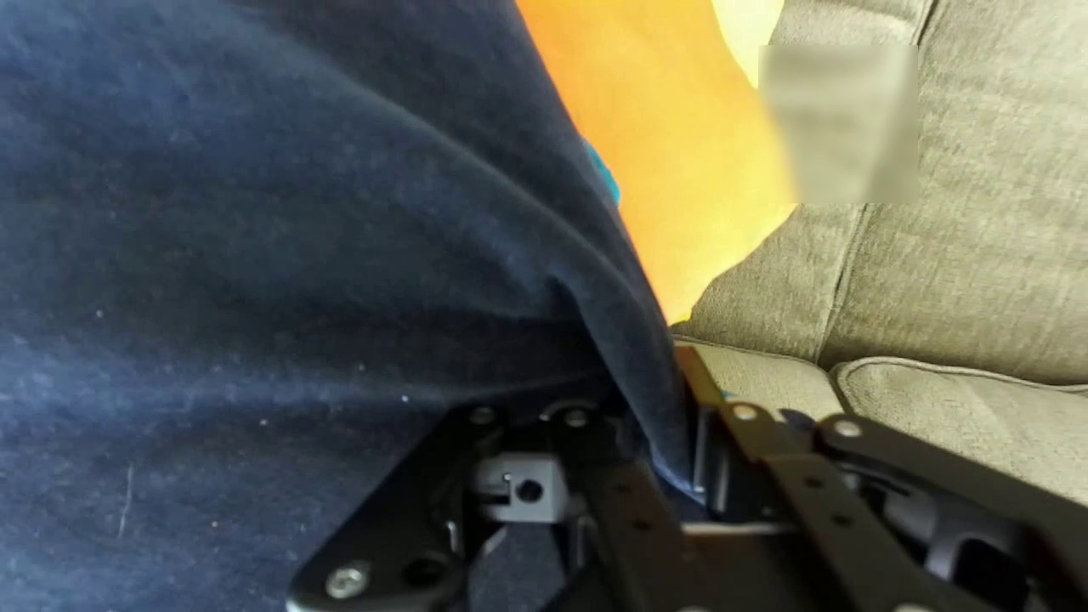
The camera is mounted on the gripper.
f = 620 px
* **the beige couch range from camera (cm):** 64
